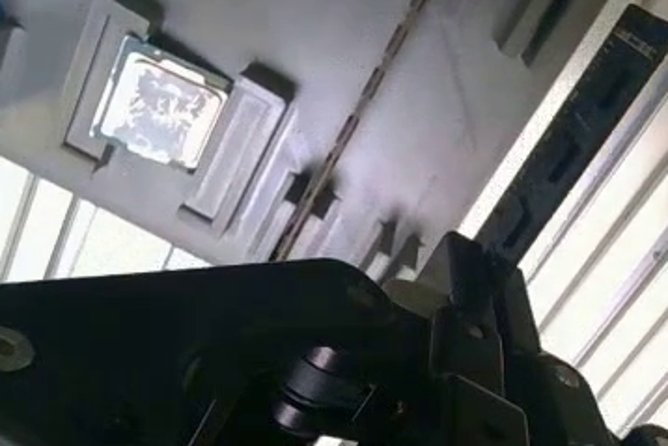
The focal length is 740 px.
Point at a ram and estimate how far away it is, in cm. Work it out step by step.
Position in the image: (596, 114)
Endpoints: (490, 253), (656, 16)
Span in the image = √((656 − 490)² + (253 − 16)²) = 289 px
Real span ≈ 5.5 cm
Distance from the camera = focal length × real span / span in the image = 740 × 5.5 / 289 = 14.1 cm
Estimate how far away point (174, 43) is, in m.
0.238
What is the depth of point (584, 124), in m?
0.138
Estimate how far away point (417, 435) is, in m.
0.096
